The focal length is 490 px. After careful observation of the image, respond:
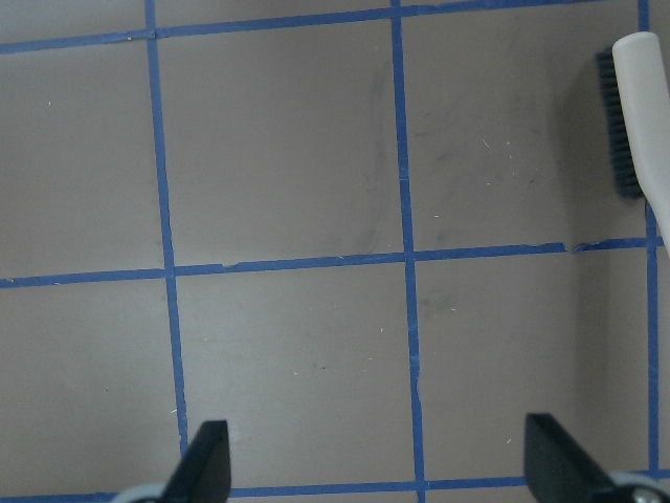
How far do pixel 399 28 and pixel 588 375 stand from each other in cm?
39.1

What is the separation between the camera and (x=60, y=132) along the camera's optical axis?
0.490m

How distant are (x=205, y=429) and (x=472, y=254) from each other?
1.275 feet

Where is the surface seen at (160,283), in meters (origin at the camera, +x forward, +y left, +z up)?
(0.499, 0.180, -0.031)

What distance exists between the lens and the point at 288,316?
0.496m

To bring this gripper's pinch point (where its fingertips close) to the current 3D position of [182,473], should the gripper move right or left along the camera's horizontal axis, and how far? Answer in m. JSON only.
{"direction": "left", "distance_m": 0.049}

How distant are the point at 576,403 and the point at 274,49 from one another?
1.523 ft

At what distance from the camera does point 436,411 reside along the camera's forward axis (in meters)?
0.497

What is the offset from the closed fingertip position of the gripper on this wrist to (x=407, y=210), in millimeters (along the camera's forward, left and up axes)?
(322, -59, 101)

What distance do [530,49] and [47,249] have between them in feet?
1.712

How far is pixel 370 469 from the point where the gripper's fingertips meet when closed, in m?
0.384

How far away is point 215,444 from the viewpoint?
5.15 inches

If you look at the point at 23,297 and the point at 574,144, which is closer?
the point at 574,144

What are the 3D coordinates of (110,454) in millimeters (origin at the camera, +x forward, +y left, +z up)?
(516, 241, -214)

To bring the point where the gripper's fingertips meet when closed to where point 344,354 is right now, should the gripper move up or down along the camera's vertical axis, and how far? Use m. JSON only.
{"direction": "down", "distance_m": 0.046}

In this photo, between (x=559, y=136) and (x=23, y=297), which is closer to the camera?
(x=559, y=136)

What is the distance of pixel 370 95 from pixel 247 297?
23.5cm

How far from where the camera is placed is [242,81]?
479mm

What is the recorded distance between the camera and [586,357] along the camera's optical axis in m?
0.487

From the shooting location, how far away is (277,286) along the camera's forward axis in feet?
1.620

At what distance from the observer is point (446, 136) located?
475 millimetres

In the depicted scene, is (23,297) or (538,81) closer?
(538,81)

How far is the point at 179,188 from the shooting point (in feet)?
1.607

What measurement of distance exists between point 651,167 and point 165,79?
17.99 inches

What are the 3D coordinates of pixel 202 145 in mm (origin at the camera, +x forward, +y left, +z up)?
(485, 134, 108)
